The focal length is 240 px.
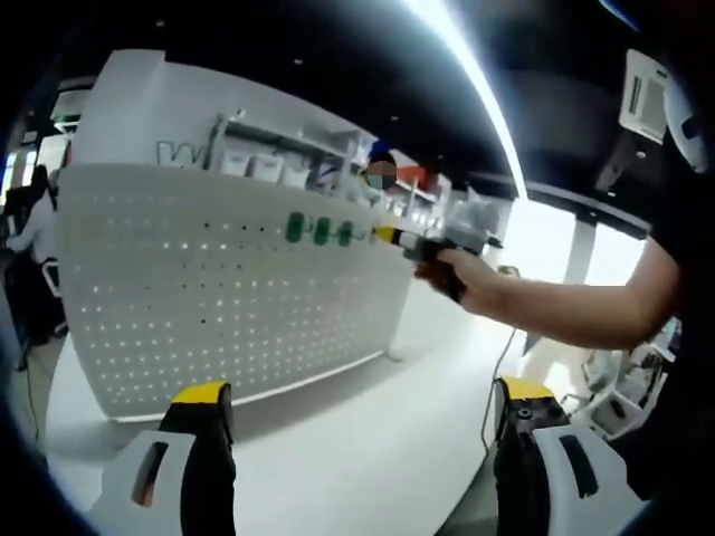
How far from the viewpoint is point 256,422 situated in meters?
0.32

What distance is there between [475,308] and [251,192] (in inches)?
13.35

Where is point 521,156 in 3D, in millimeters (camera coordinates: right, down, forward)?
(2641, -1913, 2911)

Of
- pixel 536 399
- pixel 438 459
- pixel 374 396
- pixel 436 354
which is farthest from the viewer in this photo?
pixel 436 354

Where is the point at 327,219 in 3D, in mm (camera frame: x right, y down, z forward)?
(-52, -85, 369)

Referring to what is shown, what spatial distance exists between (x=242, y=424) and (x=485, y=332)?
1013 mm

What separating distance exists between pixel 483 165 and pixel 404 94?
2.38 metres

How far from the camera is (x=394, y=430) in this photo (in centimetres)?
37.1

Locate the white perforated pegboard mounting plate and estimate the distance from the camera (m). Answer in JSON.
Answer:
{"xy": [201, 302], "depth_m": 0.258}

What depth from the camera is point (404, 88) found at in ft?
7.16

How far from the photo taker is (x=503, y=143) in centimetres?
241.3

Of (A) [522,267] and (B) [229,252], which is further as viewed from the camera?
(A) [522,267]

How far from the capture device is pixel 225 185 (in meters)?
0.24

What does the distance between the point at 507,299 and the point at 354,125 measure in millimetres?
3680

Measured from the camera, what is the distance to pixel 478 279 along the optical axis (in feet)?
0.95

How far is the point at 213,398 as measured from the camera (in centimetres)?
7.8

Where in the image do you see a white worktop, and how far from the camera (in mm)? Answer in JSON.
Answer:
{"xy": [369, 436], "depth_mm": 348}

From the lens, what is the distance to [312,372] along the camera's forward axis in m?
0.46

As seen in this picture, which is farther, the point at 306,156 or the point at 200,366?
the point at 306,156
